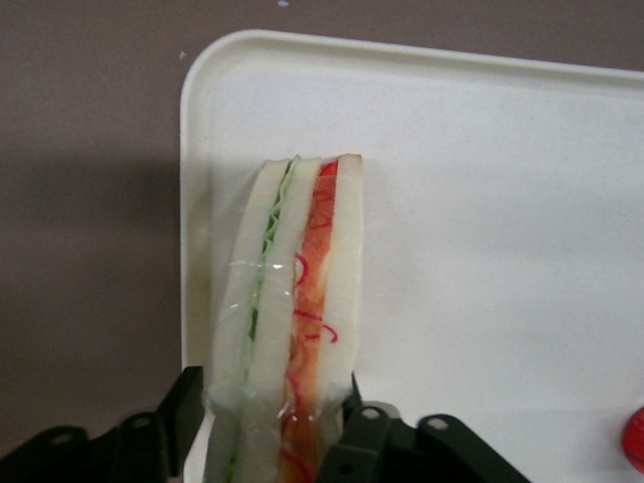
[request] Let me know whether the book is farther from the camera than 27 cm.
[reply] No book in view
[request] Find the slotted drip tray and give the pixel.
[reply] No slotted drip tray in this image
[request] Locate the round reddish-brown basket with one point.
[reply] Not visible
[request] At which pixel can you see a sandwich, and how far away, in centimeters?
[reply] (292,313), 12.8 cm
